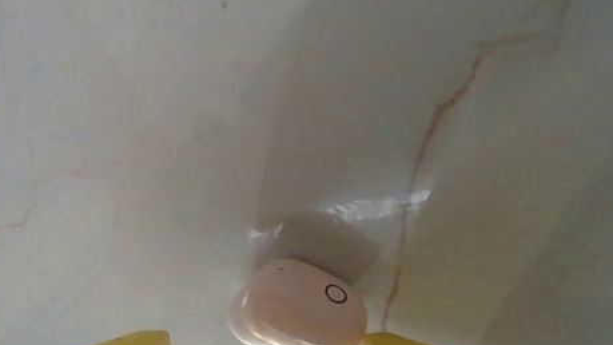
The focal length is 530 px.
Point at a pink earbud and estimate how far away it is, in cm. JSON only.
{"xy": [299, 310], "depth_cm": 9.0}
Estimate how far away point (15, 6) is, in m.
0.09
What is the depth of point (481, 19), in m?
0.07
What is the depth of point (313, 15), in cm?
7.3
